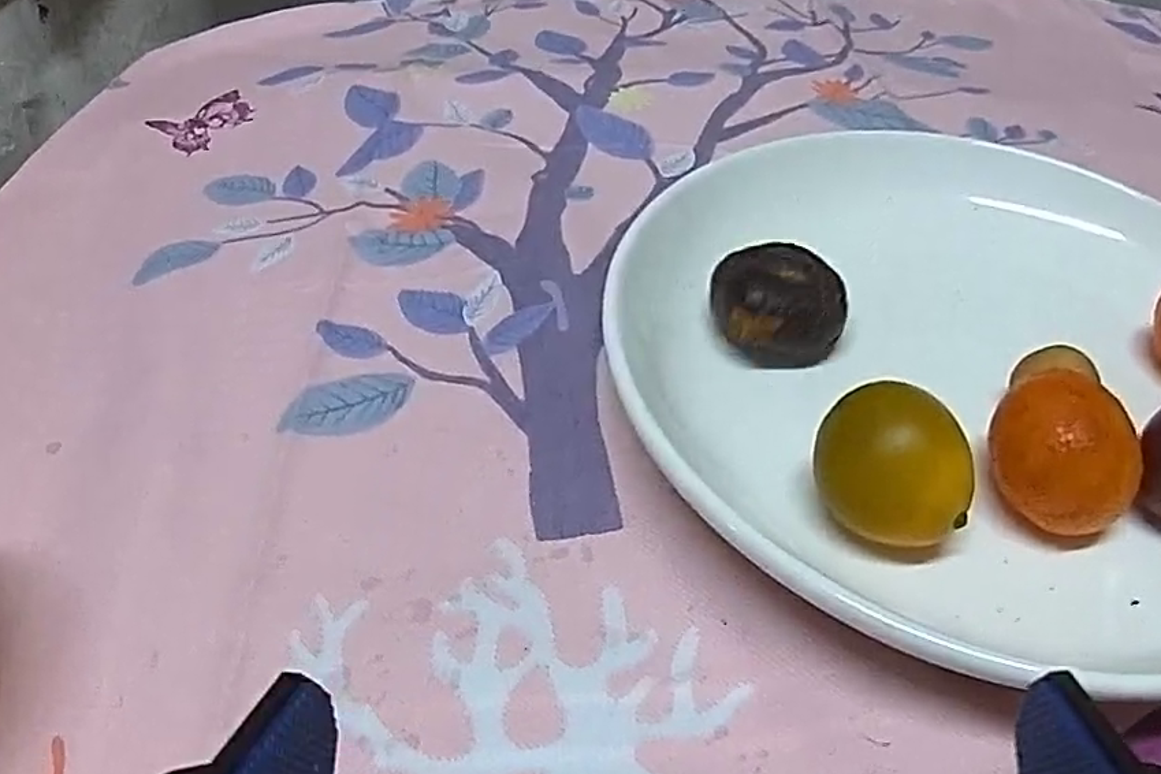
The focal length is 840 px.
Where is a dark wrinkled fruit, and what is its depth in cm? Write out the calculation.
Location: (780, 300)
Edge pixels: (711, 305), (847, 305)
Apparent size = 847 - 711 = 136 px
Actual size ≈ 4.1 cm
Distance = focal length * actual size / apparent size = 840 * 4.1 / 136 = 25.3 cm
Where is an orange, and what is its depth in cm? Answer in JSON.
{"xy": [1061, 435], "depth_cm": 19.0}
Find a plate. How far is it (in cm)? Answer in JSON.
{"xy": [970, 256], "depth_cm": 29.8}
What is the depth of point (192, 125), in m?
0.392
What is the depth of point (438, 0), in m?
0.534
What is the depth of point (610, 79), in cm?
41.4
